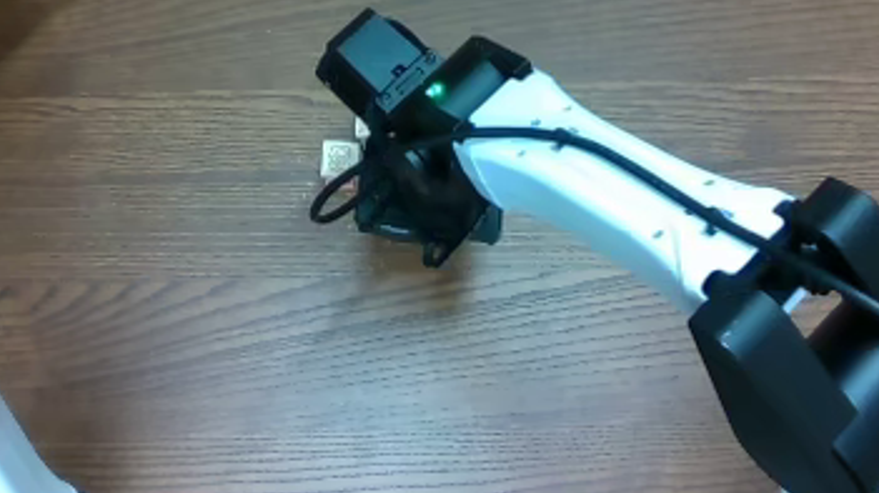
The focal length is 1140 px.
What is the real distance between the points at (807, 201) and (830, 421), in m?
0.09
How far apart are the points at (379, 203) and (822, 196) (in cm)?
36.3
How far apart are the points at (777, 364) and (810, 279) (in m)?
0.07
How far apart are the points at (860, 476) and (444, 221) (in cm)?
34.6
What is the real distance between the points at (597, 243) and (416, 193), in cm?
19.6
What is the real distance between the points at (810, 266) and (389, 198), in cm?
33.9
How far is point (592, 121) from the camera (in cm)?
56.9
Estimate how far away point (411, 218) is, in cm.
78.2
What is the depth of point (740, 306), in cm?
45.7
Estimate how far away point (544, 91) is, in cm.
59.5
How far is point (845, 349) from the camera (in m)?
0.49
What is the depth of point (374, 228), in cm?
78.7
